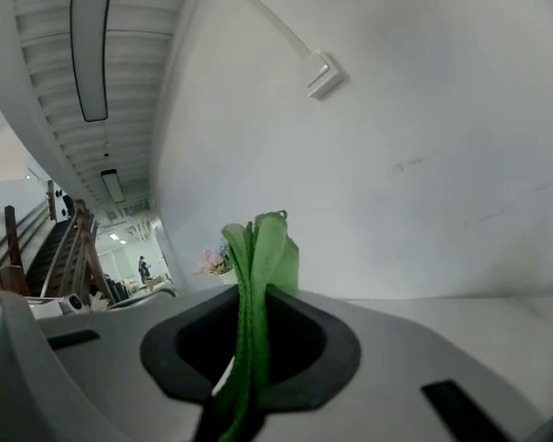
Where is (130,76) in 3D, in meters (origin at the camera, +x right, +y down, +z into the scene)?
(-1.220, -1.219, 0.809)

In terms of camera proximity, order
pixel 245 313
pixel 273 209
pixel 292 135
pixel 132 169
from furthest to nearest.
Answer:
pixel 132 169 → pixel 273 209 → pixel 292 135 → pixel 245 313

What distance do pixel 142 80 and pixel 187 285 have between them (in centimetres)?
285.7

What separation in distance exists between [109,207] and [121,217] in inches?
35.84

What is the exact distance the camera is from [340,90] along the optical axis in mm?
311

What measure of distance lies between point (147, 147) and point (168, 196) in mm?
1009

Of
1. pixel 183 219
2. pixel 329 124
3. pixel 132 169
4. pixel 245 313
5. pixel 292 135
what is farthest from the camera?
pixel 132 169

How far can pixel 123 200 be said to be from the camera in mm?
2336

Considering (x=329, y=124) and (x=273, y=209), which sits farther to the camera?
(x=273, y=209)

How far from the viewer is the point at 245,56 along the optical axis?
16.47 inches

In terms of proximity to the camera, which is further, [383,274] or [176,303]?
[383,274]

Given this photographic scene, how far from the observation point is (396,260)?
0.366 meters

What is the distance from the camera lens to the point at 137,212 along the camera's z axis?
346.5 cm

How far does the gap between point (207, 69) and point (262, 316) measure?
0.936 metres

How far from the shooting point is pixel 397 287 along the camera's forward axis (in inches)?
14.94

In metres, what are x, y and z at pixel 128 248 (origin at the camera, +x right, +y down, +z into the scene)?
(-3.947, 0.862, 3.563)

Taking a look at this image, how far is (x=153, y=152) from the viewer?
5.678 ft

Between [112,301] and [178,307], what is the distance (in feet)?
10.027

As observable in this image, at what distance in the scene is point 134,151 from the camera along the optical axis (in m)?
1.783

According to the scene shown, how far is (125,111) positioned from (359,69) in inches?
81.90

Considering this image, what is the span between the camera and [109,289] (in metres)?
1.769

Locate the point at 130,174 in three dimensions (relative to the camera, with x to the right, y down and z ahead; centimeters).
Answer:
(-249.4, -76.6, 220.3)
